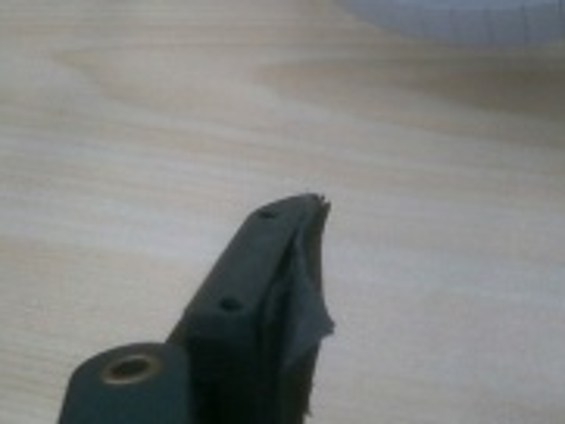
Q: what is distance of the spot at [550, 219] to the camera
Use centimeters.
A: 16 centimeters
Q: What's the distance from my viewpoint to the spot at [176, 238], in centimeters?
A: 20 centimeters
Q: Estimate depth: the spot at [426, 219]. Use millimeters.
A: 171 millimeters
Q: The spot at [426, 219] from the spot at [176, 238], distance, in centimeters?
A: 7 centimeters
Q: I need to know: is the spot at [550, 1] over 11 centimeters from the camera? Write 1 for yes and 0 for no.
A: 1
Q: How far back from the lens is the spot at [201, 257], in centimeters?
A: 19 centimeters
